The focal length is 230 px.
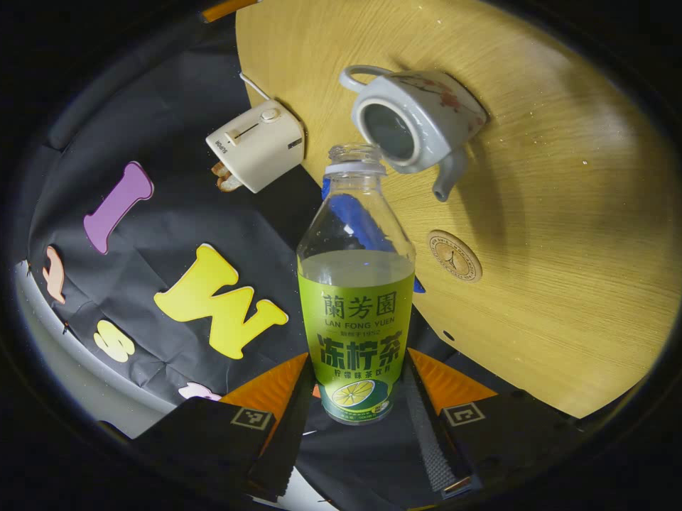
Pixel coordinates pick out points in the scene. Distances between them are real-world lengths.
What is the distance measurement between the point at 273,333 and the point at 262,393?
1.969ft

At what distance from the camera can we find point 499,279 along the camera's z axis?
0.257 meters

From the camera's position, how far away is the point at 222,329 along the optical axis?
0.582 metres

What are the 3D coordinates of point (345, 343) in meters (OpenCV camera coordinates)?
(0.002, 0.045, 0.094)

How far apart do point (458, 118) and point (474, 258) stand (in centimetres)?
23.8

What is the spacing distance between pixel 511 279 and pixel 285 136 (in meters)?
0.442

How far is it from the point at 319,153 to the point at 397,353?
46.4 cm

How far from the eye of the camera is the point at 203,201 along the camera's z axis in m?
0.484

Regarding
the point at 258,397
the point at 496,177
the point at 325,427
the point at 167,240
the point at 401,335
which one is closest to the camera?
the point at 258,397

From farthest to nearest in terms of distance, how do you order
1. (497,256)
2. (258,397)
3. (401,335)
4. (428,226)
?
(428,226)
(497,256)
(401,335)
(258,397)

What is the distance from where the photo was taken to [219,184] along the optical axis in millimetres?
430

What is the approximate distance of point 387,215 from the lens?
10.1 centimetres

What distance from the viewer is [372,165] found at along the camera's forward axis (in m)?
0.096

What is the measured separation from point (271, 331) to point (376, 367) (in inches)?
23.68

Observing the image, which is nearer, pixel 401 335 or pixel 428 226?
pixel 401 335

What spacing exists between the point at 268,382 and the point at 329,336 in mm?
46

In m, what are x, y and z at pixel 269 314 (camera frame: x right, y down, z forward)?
(-0.207, 0.190, 0.605)

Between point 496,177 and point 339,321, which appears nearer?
point 339,321

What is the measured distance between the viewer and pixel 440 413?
60mm

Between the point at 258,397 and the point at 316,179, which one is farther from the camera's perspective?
the point at 316,179

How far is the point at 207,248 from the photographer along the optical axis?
518 millimetres

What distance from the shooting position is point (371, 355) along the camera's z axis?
96 millimetres

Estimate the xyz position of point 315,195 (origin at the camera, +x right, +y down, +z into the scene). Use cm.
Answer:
(-6.7, -17.8, 56.8)
